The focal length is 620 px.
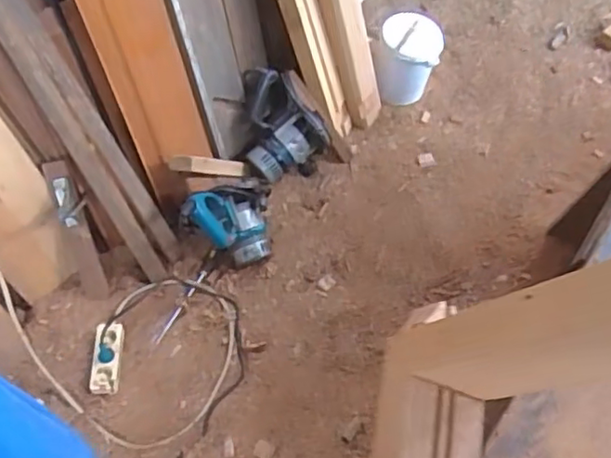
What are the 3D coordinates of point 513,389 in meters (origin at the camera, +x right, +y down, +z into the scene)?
(0.219, 0.169, 0.656)

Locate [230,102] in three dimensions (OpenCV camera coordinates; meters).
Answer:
(-0.198, -0.334, 1.648)

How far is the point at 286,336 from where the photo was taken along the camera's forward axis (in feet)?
4.928

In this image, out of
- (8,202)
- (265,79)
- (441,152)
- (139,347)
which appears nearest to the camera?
(8,202)

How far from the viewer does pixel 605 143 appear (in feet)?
6.055

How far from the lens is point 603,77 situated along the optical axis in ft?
6.617

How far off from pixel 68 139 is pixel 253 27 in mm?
647

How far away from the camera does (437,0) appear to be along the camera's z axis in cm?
226.2

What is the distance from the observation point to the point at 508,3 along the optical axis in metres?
2.224

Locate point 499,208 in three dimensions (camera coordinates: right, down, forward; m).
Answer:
(0.520, -0.055, 1.669)

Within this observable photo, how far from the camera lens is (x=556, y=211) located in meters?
1.668

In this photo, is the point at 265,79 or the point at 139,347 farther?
the point at 265,79

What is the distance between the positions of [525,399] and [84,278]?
43.50 inches

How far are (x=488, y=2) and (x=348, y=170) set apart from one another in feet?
3.186

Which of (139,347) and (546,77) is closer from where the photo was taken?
(139,347)

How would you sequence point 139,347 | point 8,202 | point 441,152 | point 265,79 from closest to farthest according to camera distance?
point 8,202
point 139,347
point 265,79
point 441,152

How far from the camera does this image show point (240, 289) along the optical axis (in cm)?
154.6

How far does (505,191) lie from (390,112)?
45.8 centimetres

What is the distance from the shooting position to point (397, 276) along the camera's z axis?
5.284 ft

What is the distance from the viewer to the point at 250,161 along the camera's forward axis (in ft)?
5.436

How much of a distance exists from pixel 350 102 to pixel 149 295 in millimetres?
770

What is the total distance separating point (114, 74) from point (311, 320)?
73.2 cm
